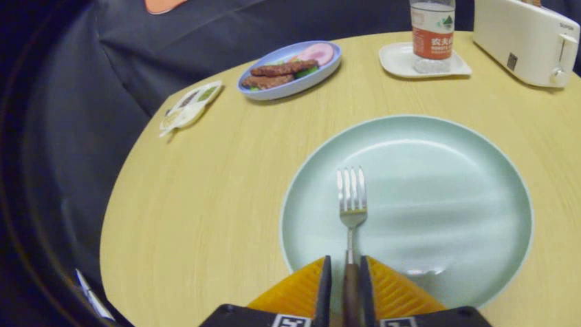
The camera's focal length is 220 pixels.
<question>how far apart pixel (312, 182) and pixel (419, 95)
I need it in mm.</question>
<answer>Best guess: 204 mm.</answer>
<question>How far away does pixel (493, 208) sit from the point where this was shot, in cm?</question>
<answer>About 12.4 cm.</answer>
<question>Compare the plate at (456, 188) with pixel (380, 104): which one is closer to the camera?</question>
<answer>Closer: the plate at (456, 188)</answer>
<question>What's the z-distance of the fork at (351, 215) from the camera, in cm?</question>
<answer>18.1 cm or so.</answer>
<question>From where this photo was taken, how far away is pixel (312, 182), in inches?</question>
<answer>8.2 in, roughly.</answer>
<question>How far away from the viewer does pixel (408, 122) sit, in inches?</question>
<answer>Roughly 7.8 in from the viewpoint.</answer>
